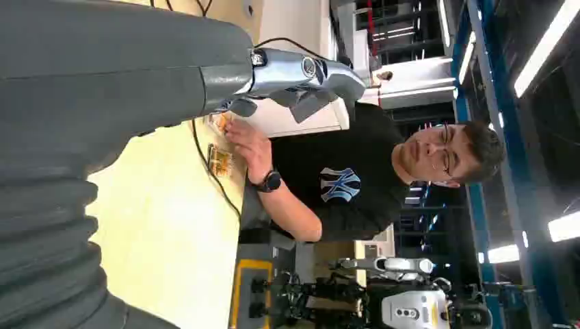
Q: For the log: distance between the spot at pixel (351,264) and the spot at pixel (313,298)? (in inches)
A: Approx. 8.5 in
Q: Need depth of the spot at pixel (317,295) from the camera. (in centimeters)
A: Approx. 118.4 cm
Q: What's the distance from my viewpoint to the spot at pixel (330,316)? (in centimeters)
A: Approx. 113.7 cm
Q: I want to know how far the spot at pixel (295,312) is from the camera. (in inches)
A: Approx. 46.6 in
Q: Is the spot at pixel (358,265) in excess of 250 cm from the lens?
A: No
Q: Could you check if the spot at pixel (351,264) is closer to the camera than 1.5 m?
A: Yes
